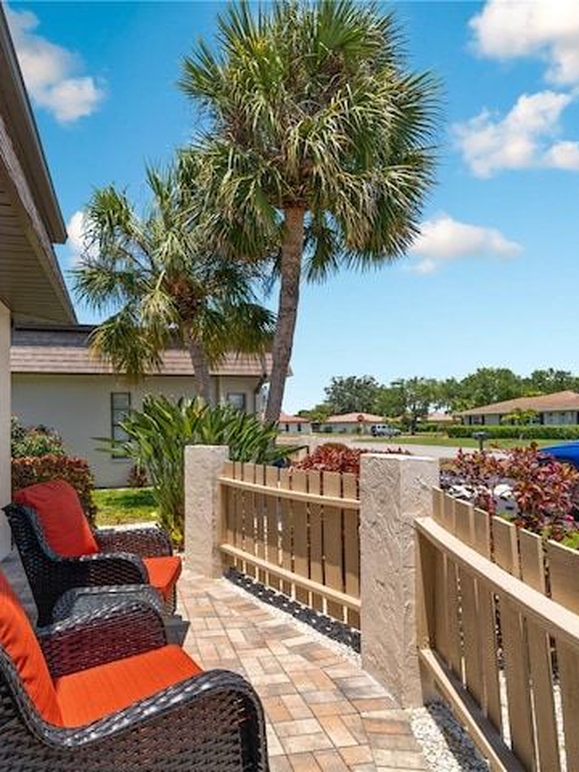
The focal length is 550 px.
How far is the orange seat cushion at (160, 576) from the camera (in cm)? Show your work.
Opposite edges: (166, 556), (166, 602)
True span ≈ 32.0 cm
Span in the image = 602 - 556 = 46 px
Depth = focal length * true span / span in the image = 550 * 32.0 / 46 = 382.6 cm
